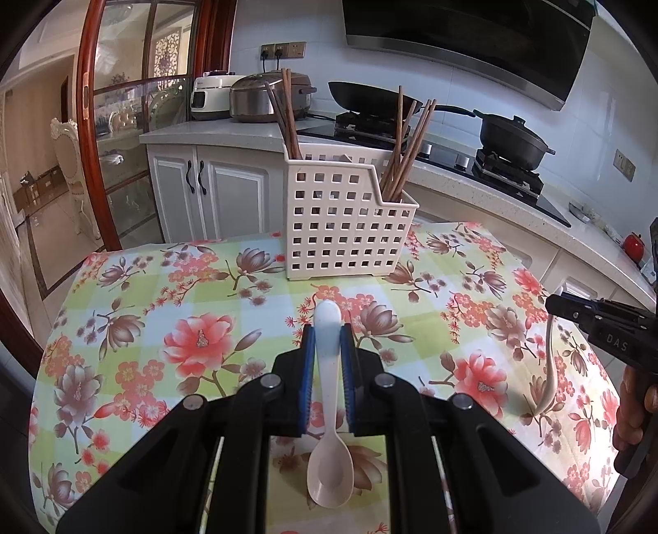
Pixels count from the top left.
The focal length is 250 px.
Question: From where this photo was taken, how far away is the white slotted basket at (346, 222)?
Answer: approximately 260 mm

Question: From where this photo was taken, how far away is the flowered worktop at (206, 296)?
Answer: approximately 266 mm

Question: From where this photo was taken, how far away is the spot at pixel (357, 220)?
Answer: approximately 261 mm

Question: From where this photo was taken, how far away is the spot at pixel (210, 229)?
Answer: approximately 903 mm

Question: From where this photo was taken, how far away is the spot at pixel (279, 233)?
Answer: approximately 378 mm

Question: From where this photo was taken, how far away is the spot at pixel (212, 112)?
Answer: approximately 878 mm

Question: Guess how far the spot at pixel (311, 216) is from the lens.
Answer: approximately 249 mm

